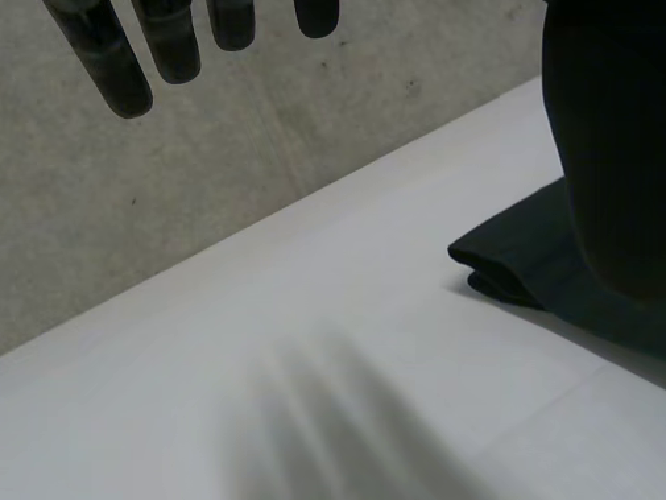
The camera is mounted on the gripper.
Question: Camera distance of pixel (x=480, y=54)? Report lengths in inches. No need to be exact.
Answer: 31 in

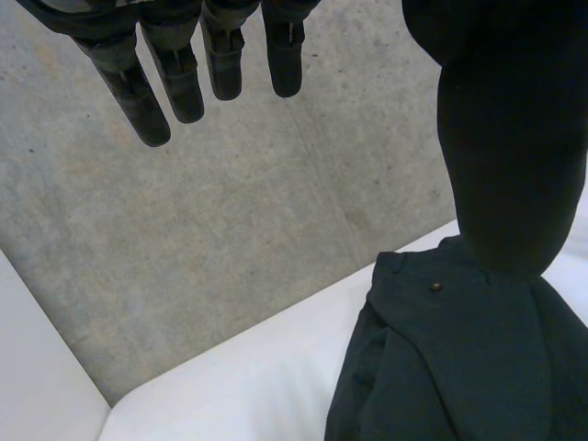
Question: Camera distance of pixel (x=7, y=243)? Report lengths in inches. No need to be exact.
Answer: 24 in

